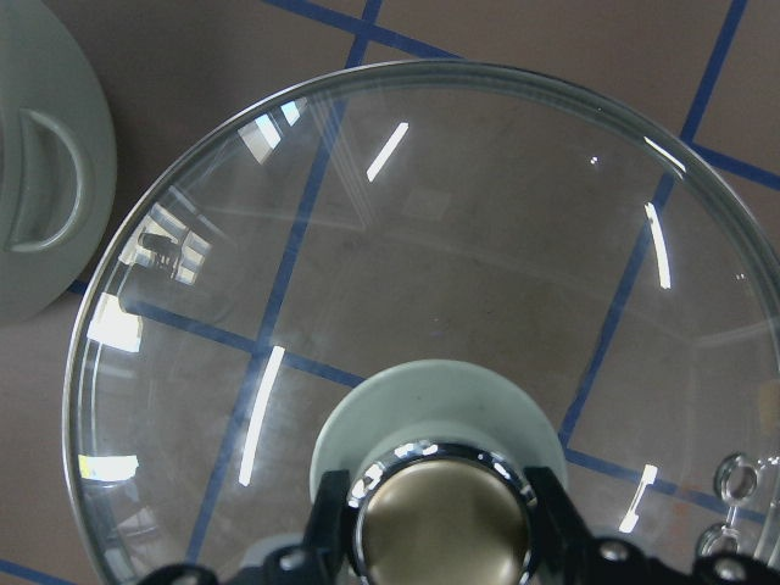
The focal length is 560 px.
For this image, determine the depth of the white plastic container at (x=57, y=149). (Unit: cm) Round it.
28 centimetres.
